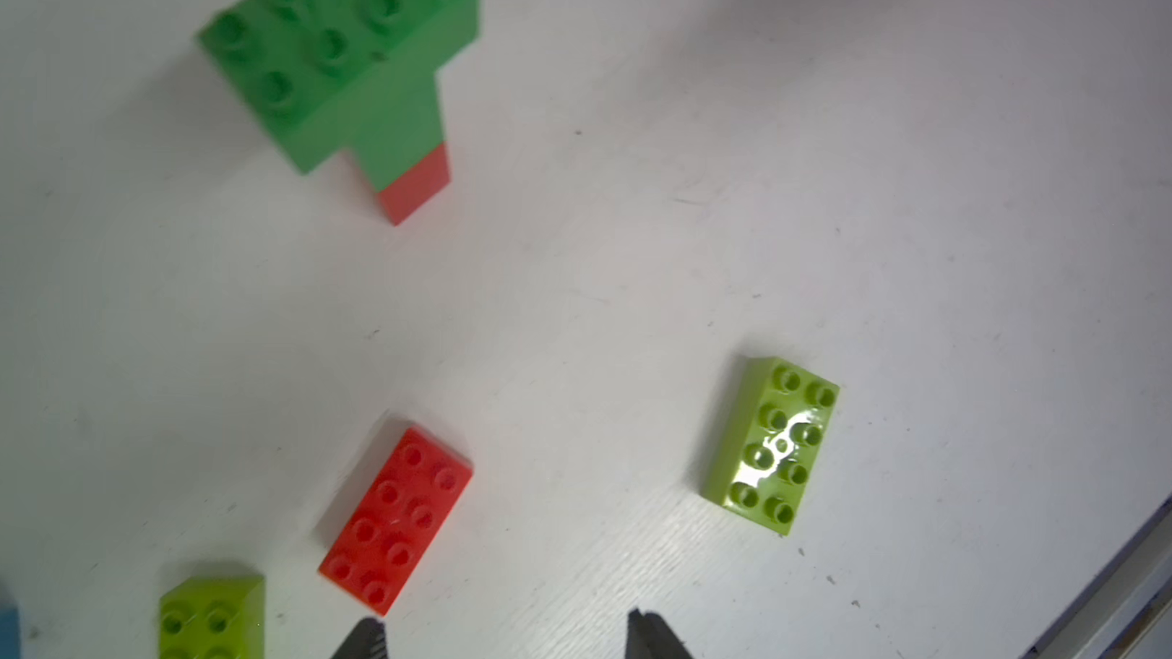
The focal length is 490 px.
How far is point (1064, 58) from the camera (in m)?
0.242
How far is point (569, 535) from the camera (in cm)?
21.5
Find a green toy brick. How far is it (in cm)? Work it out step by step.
Location: (399, 139)
Endpoints: (361, 168), (438, 105)
Span in pixels = √((438 − 361)² + (168 − 105)²) = 99 px
Physical span ≈ 3.1 cm
Distance from the camera = focal length × physical span / span in pixels = 490 × 3.1 / 99 = 15.3 cm
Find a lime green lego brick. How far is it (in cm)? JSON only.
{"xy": [212, 611], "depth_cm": 18.1}
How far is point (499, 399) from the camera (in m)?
0.215
